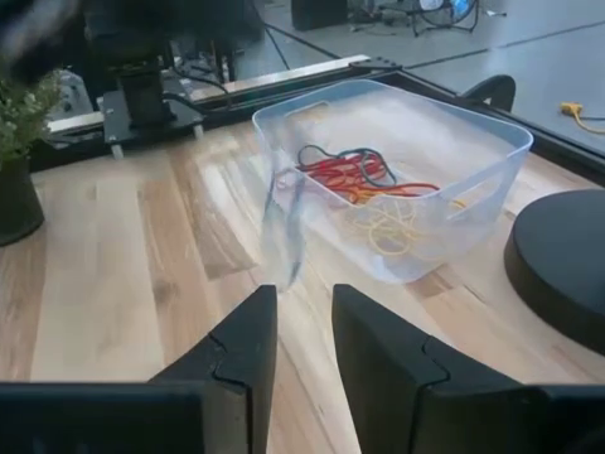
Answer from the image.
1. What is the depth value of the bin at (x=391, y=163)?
Its depth is about 0.449 m.
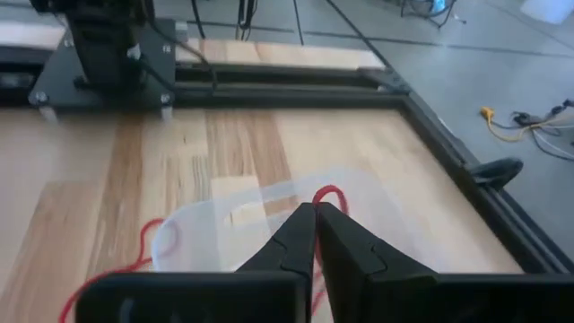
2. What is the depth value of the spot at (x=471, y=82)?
Its depth is about 2.629 m.
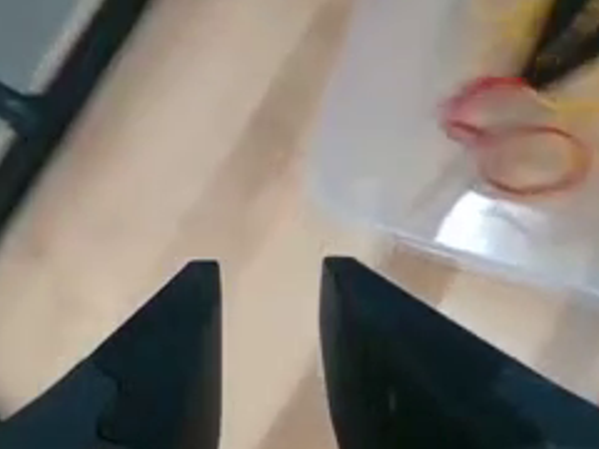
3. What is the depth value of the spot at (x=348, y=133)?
Its depth is about 0.404 m.
